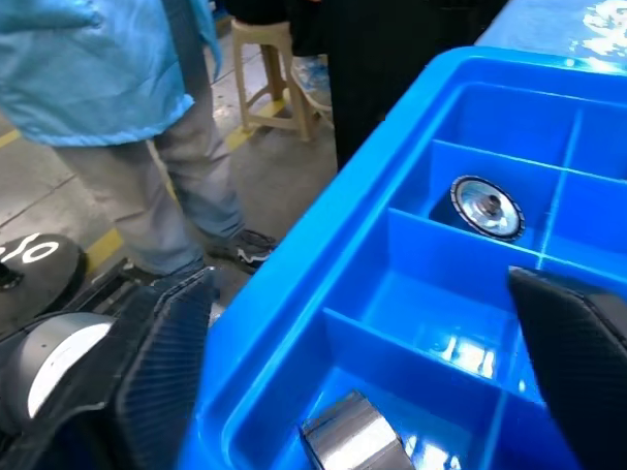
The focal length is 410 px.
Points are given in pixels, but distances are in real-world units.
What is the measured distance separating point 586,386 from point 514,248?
7.5cm

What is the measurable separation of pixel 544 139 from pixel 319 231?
0.450ft

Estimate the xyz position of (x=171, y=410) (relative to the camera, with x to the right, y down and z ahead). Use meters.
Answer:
(-0.026, 0.032, 0.073)

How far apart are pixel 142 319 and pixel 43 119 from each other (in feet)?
2.405

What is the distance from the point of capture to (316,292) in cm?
13.1

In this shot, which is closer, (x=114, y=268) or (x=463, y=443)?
(x=463, y=443)

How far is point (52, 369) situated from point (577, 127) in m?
0.328

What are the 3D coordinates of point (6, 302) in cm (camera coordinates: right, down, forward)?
(-77.6, 17.0, 101.7)

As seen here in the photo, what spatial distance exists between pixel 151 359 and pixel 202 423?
0.123 feet

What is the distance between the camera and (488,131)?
0.690 ft

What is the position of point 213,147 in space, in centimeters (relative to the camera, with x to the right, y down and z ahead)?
(-23.2, -20.4, 94.3)

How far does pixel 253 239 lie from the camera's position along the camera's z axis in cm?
117.6

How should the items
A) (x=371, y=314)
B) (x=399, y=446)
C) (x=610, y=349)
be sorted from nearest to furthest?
(x=610, y=349) → (x=399, y=446) → (x=371, y=314)

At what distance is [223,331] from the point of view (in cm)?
11.1

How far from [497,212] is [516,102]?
0.212 ft

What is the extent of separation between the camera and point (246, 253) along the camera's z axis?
1154 millimetres

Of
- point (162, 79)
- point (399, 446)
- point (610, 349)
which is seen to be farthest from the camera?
point (162, 79)

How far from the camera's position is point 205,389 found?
0.100 meters

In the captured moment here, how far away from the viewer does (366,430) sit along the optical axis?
0.106m

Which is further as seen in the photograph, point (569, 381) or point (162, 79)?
point (162, 79)

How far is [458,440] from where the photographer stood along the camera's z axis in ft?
0.436

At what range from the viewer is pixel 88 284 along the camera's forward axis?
3.616 ft

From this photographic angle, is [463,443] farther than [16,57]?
No
